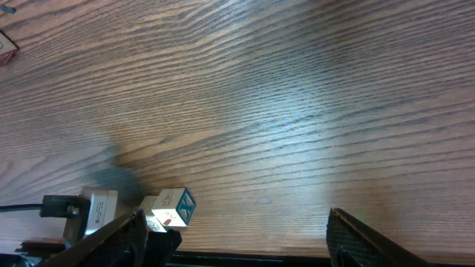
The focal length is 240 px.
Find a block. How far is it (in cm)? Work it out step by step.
Location: (174, 207)
Edges: (152, 207), (195, 207)
Size in the image = 195 - 152 = 43 px
True size: about 4.6 cm
Depth = focal length * true size / size in the image = 240 * 4.6 / 43 = 25.7 cm
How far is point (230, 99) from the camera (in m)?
0.18
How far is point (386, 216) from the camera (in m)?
0.22
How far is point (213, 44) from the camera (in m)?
0.16
